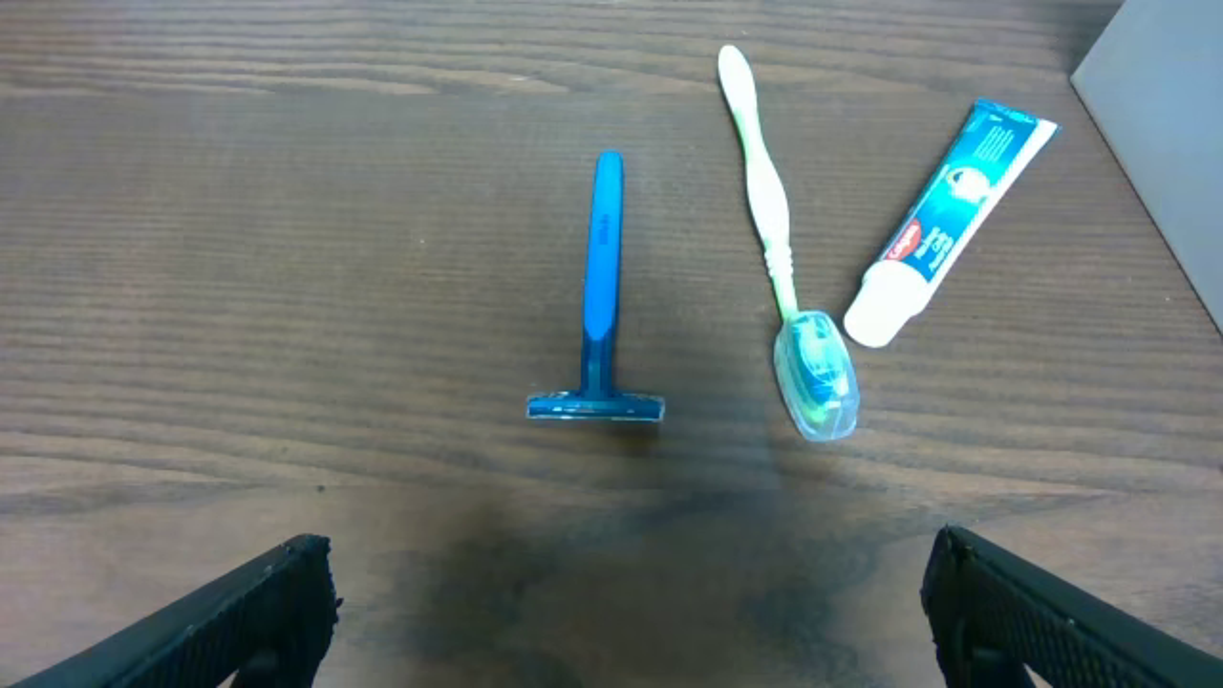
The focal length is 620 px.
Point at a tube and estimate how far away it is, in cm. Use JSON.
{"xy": [1004, 136], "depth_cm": 24.0}
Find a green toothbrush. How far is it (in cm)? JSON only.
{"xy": [813, 364], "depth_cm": 18.4}
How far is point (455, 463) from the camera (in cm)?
19.3
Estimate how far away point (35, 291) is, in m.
0.228
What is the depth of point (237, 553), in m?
0.180
